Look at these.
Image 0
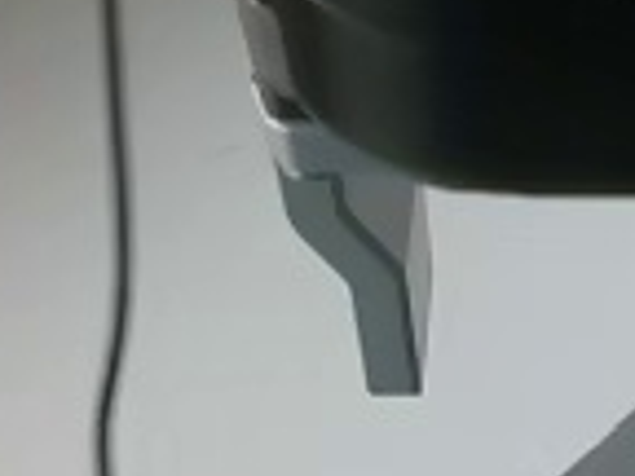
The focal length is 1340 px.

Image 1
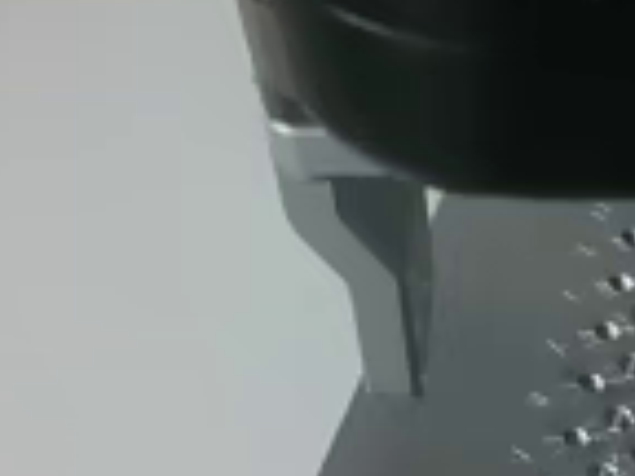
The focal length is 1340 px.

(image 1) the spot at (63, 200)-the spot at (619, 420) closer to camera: the spot at (619, 420)
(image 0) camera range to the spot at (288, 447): 43 centimetres
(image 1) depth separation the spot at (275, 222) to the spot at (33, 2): 8 centimetres
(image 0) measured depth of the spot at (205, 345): 47 centimetres
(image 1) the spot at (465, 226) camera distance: 41 centimetres
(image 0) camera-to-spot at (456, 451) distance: 42 centimetres
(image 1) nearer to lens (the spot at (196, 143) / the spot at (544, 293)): the spot at (544, 293)
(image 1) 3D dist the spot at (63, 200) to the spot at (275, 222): 7 centimetres
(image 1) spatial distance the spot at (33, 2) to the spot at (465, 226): 19 centimetres
